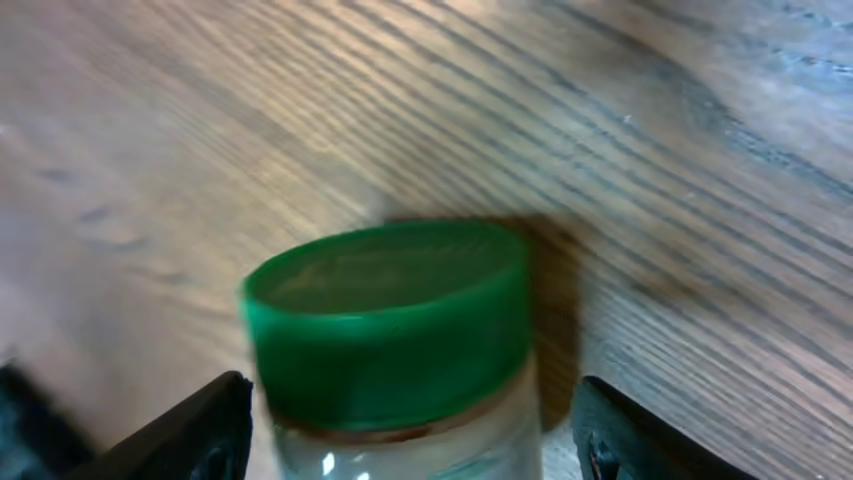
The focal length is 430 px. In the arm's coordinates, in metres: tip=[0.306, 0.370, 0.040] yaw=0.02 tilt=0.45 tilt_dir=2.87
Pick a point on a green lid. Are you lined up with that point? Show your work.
Green lid: pixel (431, 339)
Going straight down, the gripper lands at: (421, 397)
Error right in the picture: about 0.000 m
Error up in the picture: about 0.013 m
Picture right, in the arm's axes = (cos(yaw), sin(yaw)) = (cos(0.02), sin(0.02)) = (1.000, 0.020)
Picture up, in the arm's axes = (-sin(yaw), cos(yaw)) = (-0.020, 1.000)
Move = error right * picture right + error up * picture up = 0.000 * (1.000, 0.020) + 0.013 * (-0.020, 1.000) = (0.000, 0.013) m
Target = tip + move = (0.306, 0.370) + (0.000, 0.013) = (0.306, 0.383) m
Length of the move = sqrt(0.000^2 + 0.013^2) = 0.013 m
Lined up (within 0.02 m)? 0.013 < 0.02, so yes
